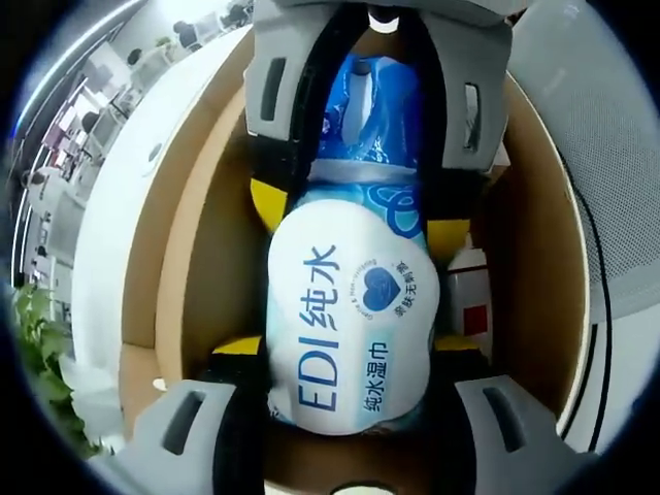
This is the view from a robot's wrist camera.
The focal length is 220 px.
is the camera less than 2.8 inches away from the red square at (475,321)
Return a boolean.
False
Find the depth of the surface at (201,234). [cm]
Approx. 7.5 centimeters.
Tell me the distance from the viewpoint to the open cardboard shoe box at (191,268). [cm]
Approx. 6.9 centimeters.
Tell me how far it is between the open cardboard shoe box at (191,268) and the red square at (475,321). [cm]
Approx. 14.0 centimeters.
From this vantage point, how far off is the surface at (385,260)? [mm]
Approx. 87 millimeters.
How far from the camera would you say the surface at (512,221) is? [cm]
Approx. 9.9 centimeters.
